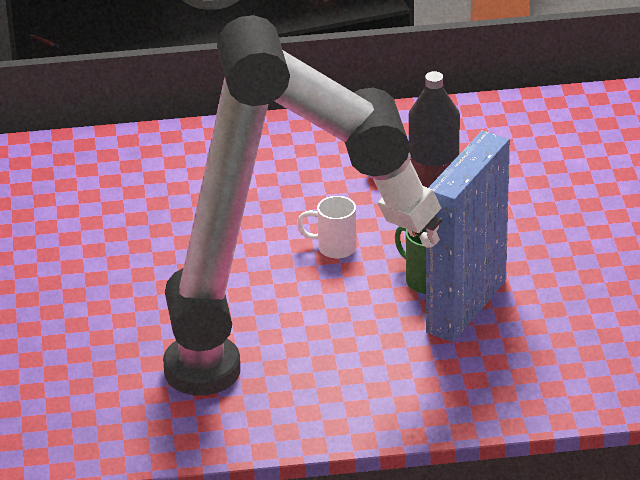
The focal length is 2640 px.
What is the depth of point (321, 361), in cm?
437.2
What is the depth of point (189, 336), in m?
4.24
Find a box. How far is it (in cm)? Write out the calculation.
Location: (468, 236)
Edges: (464, 328), (469, 144)
Span in pixels = √((469 − 464)² + (328 − 144)²) = 184 px
Real span ≈ 31.9 cm
Depth = focal length × real span / span in pixels = 2640 × 31.9 / 184 = 457.7 cm
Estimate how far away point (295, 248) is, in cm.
461.4
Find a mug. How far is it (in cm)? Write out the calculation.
Location: (333, 226)
Edges: (326, 198), (327, 256)
Span in pixels = √((327 − 326)² + (256 − 198)²) = 58 px
Real span ≈ 10.1 cm
Depth = focal length × real span / span in pixels = 2640 × 10.1 / 58 = 459.7 cm
